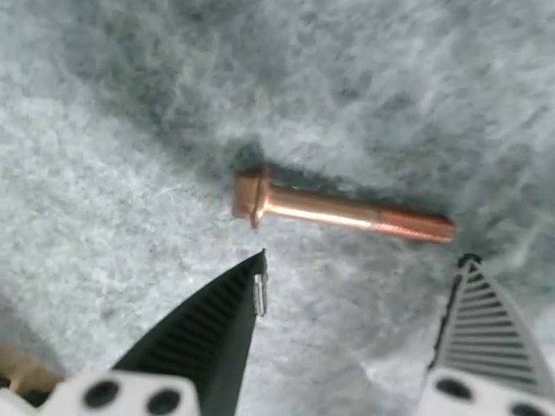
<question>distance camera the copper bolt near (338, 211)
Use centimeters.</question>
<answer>13.3</answer>
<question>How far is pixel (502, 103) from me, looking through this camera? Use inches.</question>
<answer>4.8</answer>
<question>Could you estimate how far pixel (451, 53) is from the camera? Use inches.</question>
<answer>4.6</answer>
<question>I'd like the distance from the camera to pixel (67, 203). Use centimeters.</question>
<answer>13.9</answer>
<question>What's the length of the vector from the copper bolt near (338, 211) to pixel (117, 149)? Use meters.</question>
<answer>0.077</answer>
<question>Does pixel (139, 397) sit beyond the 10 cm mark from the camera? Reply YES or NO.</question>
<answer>NO</answer>
